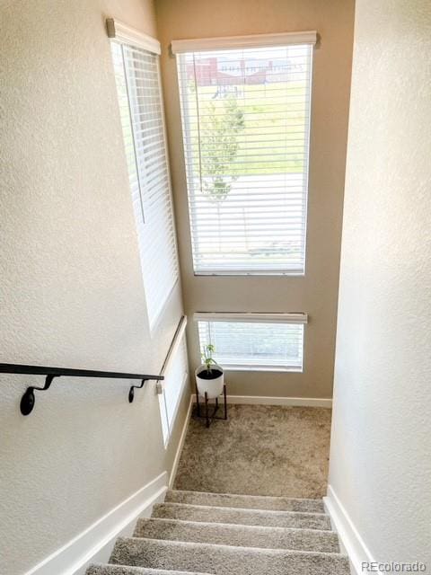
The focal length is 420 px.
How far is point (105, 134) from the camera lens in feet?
6.08

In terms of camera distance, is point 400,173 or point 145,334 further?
point 145,334

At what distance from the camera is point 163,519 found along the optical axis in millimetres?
2404

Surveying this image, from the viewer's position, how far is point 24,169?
1.24 metres

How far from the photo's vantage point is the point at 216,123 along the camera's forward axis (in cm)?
304

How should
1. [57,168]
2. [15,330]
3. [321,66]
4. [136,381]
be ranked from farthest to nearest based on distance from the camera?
[321,66]
[136,381]
[57,168]
[15,330]

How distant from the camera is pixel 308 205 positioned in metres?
3.21

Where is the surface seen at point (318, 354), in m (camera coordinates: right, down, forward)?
(0.91, 0.59, 3.74)

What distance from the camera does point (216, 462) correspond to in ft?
11.3

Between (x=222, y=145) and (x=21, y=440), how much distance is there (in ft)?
8.11

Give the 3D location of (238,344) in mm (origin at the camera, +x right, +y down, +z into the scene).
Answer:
(211, 525, 3885)

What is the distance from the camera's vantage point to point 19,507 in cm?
124

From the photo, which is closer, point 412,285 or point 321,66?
point 412,285

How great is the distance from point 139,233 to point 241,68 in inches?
54.9

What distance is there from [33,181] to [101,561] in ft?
5.20

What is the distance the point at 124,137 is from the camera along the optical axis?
2.16 metres

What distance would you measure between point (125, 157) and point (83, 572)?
5.97 ft

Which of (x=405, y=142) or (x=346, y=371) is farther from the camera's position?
(x=346, y=371)

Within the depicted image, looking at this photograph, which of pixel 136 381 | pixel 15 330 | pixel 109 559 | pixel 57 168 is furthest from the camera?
pixel 136 381

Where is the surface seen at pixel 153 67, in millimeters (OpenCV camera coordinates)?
(-410, -1442, 2771)

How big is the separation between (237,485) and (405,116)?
9.48 feet

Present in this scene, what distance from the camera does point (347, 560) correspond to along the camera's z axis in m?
1.95

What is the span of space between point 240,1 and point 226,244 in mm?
1669
